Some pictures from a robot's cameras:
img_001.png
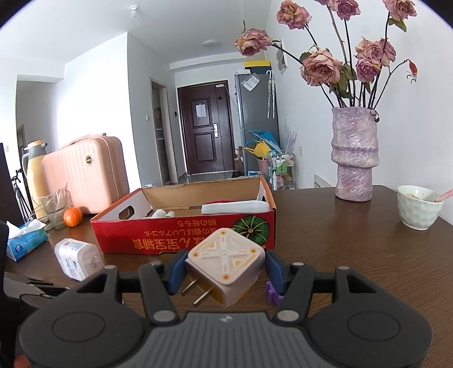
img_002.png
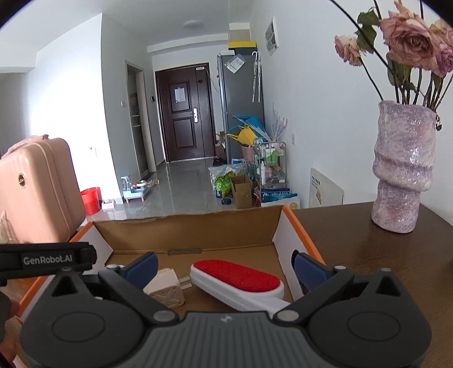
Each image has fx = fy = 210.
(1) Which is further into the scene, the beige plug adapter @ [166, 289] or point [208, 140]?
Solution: Farther: point [208, 140]
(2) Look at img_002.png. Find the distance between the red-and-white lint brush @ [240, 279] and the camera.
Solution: I'd say 0.20 m.
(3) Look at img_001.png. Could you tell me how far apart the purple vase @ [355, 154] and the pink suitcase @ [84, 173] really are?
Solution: 0.74 m or so.
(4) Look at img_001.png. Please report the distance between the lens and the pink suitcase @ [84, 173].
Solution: Around 0.52 m.
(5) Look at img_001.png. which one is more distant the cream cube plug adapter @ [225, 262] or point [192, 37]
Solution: The more distant is point [192, 37].
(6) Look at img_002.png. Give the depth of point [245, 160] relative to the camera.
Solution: The camera is 2.57 m from point [245, 160].
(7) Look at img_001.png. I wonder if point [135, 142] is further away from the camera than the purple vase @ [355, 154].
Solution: Yes
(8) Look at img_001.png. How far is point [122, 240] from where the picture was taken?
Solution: Roughly 0.34 m.
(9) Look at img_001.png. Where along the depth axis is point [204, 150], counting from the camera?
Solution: It's about 4.76 m away.
